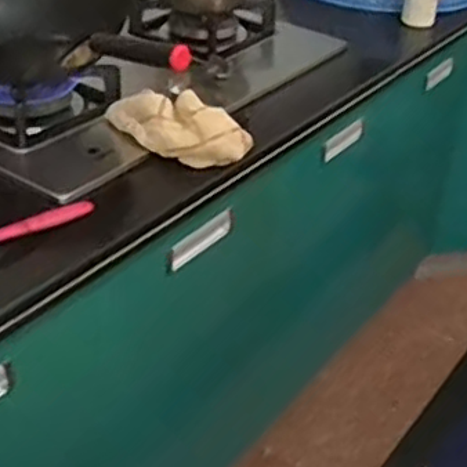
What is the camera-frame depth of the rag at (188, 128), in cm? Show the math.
Edges: (128, 96), (238, 161)
Physical size parallel to the image plane ≈ 17.4 cm
Size in the image = √((238 - 128)² + (161 - 96)²) = 128 px
Focal length ≈ 790 px
Distance from the camera = focal length × physical size / size in the image = 790 × 17.4 / 128 = 107.4 cm
